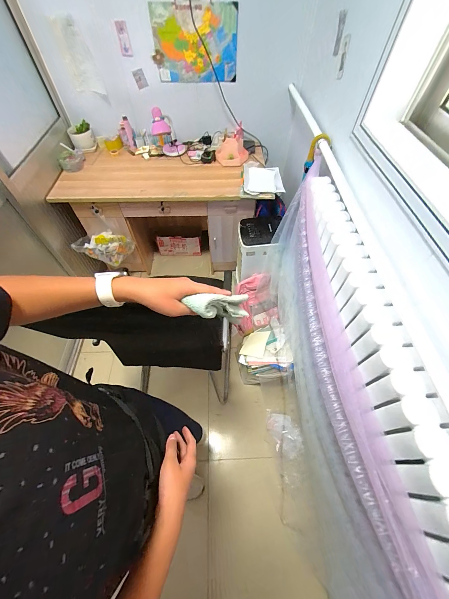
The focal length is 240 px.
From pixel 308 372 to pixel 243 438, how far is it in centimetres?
54.8

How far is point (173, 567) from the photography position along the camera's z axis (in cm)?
106.1

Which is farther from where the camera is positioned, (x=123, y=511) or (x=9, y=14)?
(x=9, y=14)

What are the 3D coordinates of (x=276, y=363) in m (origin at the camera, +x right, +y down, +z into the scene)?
(0.277, 0.337, 1.293)

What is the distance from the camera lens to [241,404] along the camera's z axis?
4.659ft

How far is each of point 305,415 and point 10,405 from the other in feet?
3.826

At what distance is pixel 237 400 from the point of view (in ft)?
4.701

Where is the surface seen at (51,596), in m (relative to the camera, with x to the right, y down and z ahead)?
(-0.115, 0.198, 0.163)

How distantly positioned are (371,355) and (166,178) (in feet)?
4.416

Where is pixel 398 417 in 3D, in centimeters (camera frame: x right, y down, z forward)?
(40.4, 27.4, 57.0)

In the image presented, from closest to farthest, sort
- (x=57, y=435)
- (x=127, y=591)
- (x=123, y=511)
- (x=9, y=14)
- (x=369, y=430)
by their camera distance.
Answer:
(x=57, y=435) < (x=123, y=511) < (x=127, y=591) < (x=369, y=430) < (x=9, y=14)

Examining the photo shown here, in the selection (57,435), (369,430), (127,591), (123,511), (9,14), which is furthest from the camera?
(9,14)

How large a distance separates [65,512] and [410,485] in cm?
67.0

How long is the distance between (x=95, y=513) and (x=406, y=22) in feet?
3.830

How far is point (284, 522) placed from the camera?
3.615 feet

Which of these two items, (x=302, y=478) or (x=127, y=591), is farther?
(x=302, y=478)

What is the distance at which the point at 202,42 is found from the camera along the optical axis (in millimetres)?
1274

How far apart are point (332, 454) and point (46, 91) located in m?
2.133

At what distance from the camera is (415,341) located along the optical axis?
0.619 metres

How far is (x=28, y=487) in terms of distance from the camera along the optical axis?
174 millimetres

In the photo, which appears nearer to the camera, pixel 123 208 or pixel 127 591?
pixel 127 591

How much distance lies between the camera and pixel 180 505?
0.380 meters

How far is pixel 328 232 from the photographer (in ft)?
2.805
